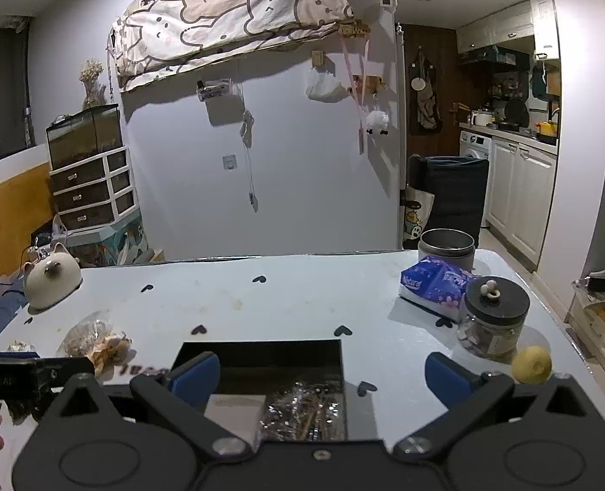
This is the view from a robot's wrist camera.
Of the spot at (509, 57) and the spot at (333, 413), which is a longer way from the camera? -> The spot at (509, 57).
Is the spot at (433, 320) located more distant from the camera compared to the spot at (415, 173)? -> No.
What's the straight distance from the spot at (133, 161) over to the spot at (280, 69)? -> 75.8 centimetres.
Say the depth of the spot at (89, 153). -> 105.5 centimetres.
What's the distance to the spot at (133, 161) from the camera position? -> 127.7 centimetres.
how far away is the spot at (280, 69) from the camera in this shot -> 108.2 centimetres.
